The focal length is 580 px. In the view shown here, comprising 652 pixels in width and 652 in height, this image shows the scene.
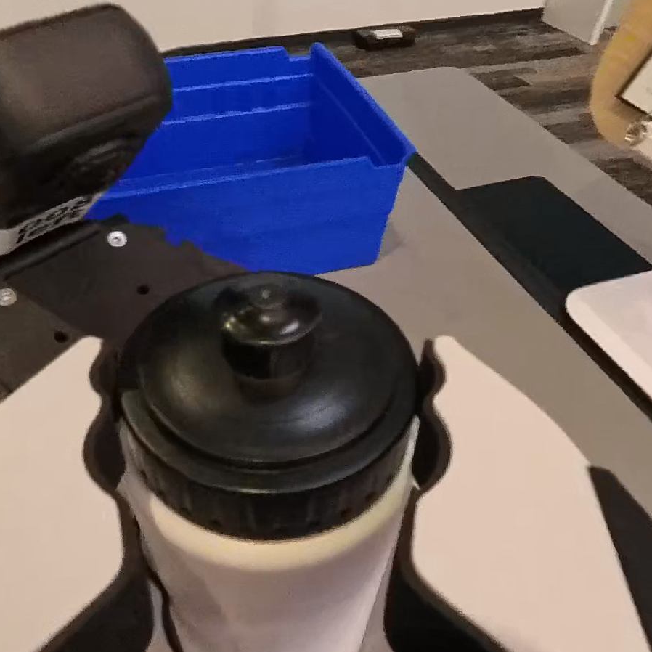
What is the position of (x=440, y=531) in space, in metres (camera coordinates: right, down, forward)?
(0.015, 0.028, 0.079)

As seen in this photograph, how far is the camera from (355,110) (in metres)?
0.49

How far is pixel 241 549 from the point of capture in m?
0.11

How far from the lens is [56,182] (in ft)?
0.44

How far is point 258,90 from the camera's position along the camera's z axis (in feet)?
1.82

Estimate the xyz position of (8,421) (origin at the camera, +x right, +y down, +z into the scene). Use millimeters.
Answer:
(-55, 17, 94)

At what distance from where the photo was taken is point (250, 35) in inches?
112.11

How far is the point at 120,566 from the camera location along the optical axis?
69 mm

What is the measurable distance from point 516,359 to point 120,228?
12.09 inches

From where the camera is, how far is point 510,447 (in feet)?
0.32

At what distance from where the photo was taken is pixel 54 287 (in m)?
0.18

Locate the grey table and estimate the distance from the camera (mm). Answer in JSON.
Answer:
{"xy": [521, 142], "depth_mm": 666}
